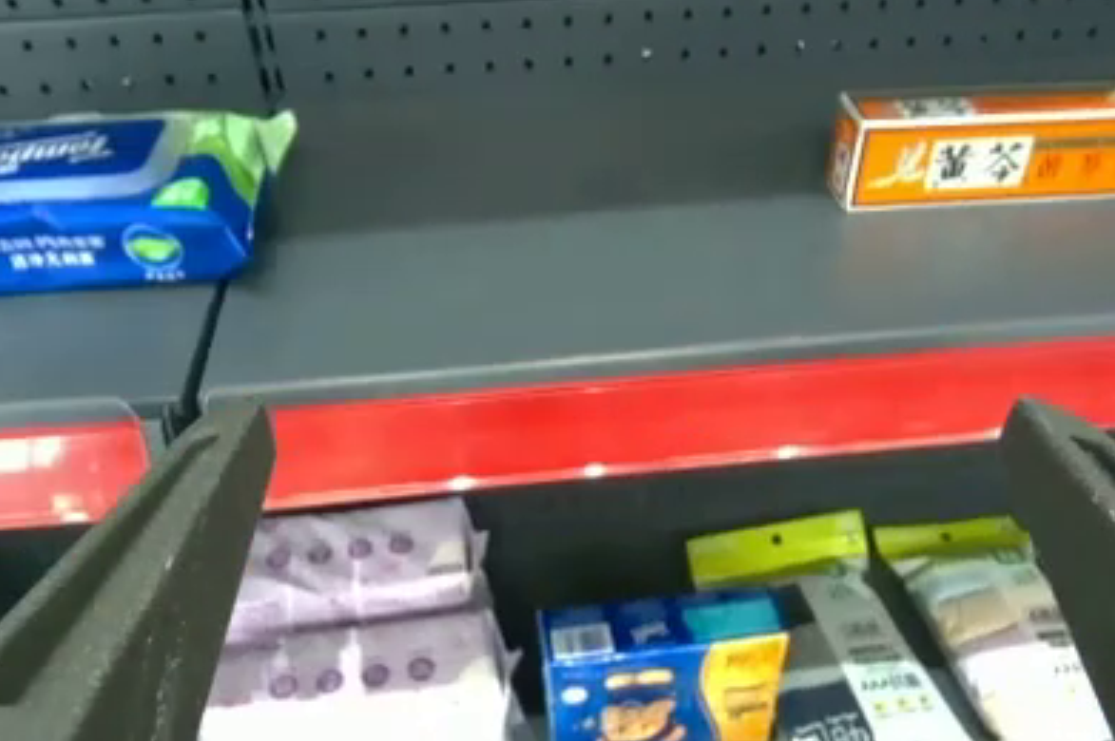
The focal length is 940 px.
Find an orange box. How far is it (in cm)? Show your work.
Position in the image: (1039, 146)
Edges: (1035, 90), (1040, 199)
Span in pixels = √((1040 − 1035)² + (199 − 90)²) = 109 px
Actual span ≈ 5.1 cm
Depth = focal length × actual span / span in pixels = 940 × 5.1 / 109 = 44.0 cm
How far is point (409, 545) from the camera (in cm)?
76.6
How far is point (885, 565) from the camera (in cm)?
82.2
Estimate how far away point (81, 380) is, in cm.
38.1
